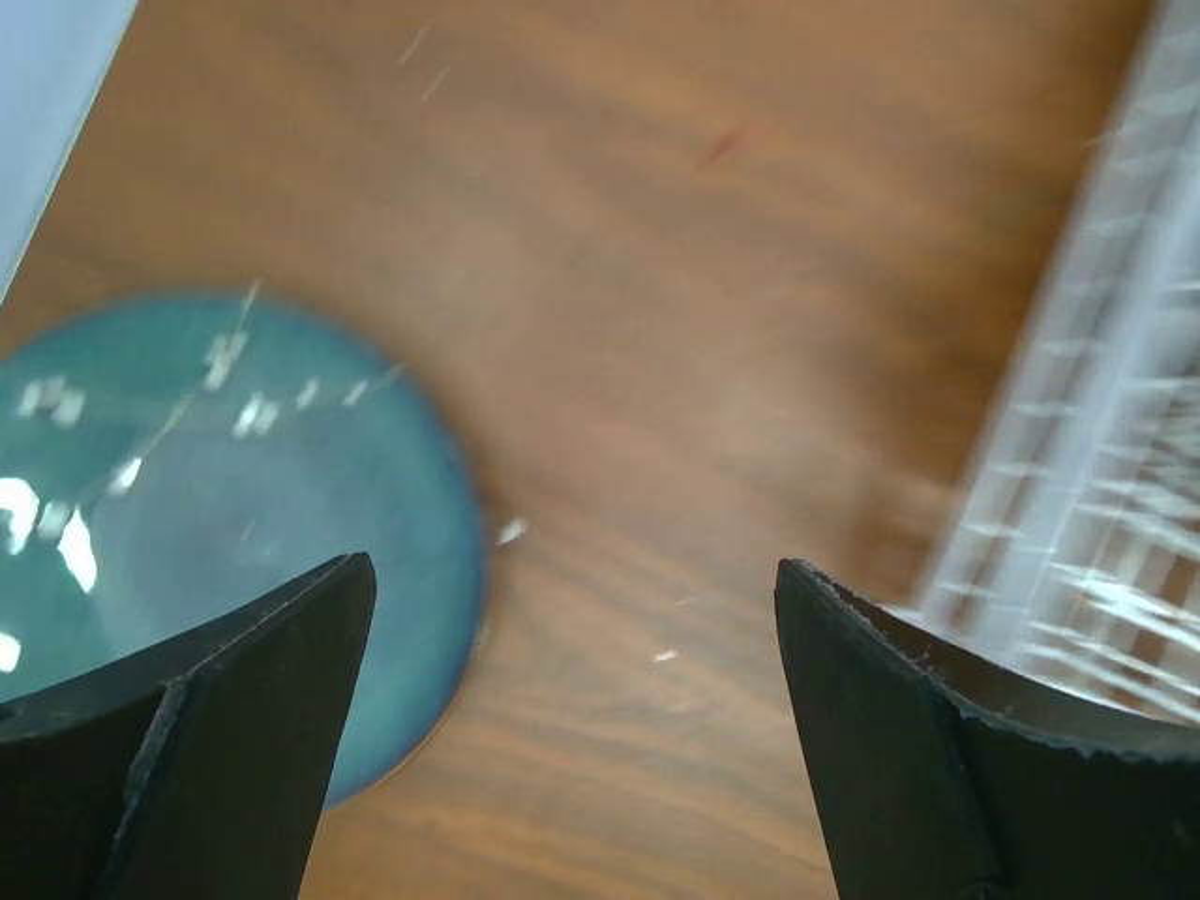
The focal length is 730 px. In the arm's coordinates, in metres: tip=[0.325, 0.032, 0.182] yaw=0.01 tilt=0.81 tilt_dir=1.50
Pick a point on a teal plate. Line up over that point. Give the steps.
Teal plate: pixel (207, 441)
Where the gripper would land: (554, 497)
Error right in the image ~ -0.139 m
Error up in the image ~ 0.023 m
Image right, in the arm's axes = (cos(yaw), sin(yaw)) = (cos(0.01), sin(0.01)) = (1.000, 0.010)
Image up, in the arm's axes = (-sin(yaw), cos(yaw)) = (-0.010, 1.000)
Move = error right * image right + error up * image up = -0.139 * (1.000, 0.010) + 0.023 * (-0.010, 1.000) = (-0.139, 0.022) m
New position = tip + move = (0.325, 0.032) + (-0.139, 0.022) = (0.186, 0.054) m
Length of the move = sqrt((-0.139)**2 + 0.022**2) = 0.141 m
Lined up before moving (within 0.02 m)? 0.141 >= 0.02, so no
